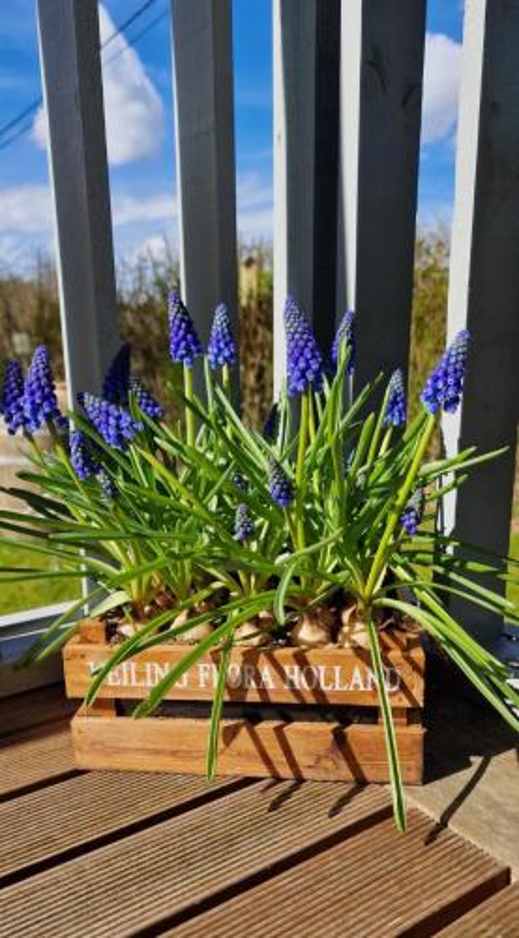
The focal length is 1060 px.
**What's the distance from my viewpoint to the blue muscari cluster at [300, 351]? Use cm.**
Approx. 58.8 centimeters

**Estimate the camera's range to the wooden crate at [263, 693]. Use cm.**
Approx. 61.2 centimeters

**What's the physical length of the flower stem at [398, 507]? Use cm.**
Approx. 11.3 centimeters

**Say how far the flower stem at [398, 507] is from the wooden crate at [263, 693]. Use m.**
Approx. 0.132 meters

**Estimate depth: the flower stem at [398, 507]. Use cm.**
Approx. 60.4 centimeters

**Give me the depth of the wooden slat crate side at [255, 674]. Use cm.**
Approx. 61.0 centimeters

